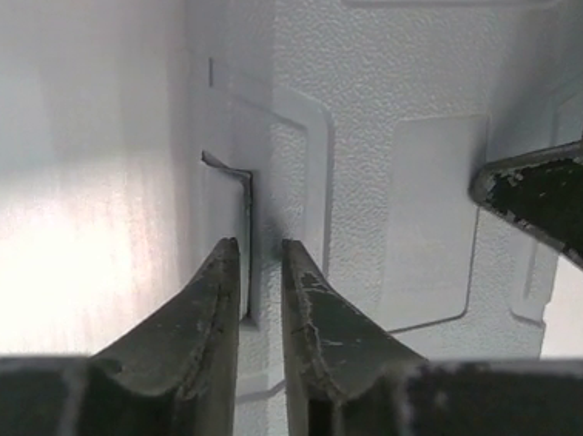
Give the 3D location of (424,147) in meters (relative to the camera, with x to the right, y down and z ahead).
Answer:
(0.035, -0.019, 0.159)

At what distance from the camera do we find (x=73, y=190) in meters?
0.17

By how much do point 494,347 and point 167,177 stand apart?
118mm

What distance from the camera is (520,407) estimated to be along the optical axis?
0.03 m

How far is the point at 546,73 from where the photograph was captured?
16.7 centimetres

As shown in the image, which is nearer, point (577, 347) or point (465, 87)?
point (465, 87)

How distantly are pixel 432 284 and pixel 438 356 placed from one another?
27 millimetres

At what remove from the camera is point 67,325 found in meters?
0.19

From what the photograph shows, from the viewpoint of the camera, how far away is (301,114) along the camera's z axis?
14.1 cm

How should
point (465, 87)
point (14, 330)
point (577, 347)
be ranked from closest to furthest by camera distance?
point (465, 87) → point (14, 330) → point (577, 347)

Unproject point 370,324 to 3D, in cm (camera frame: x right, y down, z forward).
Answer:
(1.2, 1.7, 9.6)

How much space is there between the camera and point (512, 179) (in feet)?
0.52

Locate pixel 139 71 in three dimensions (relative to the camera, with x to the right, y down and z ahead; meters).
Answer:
(-0.043, -0.042, 0.167)

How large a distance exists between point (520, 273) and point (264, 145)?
101 millimetres

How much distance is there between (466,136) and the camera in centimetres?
16.3

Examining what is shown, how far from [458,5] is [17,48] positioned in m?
0.11

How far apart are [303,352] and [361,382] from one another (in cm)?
1.7

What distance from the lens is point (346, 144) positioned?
0.15 m

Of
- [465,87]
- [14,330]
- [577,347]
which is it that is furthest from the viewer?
[577,347]

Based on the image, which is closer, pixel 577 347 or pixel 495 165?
pixel 495 165

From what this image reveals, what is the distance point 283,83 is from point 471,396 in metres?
0.11

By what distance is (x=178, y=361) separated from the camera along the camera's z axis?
0.08 metres

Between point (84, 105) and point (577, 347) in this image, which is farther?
point (577, 347)
